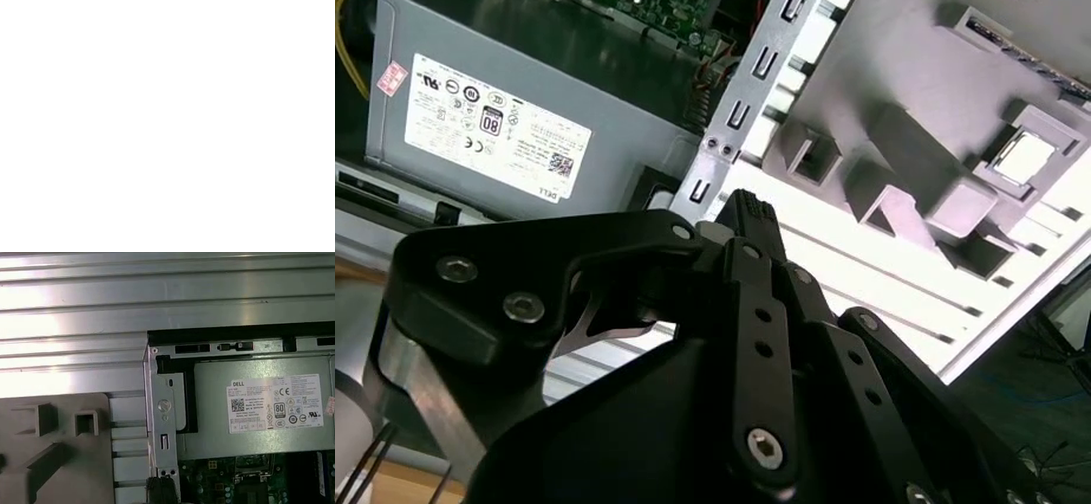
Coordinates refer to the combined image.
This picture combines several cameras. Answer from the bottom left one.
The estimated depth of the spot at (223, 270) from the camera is 400mm.
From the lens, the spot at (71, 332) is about 373mm away.
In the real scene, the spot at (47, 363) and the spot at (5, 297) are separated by 108mm, point to point.
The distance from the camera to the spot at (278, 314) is 406mm.
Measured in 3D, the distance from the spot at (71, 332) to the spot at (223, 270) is 227mm.
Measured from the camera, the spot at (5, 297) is 365mm away.
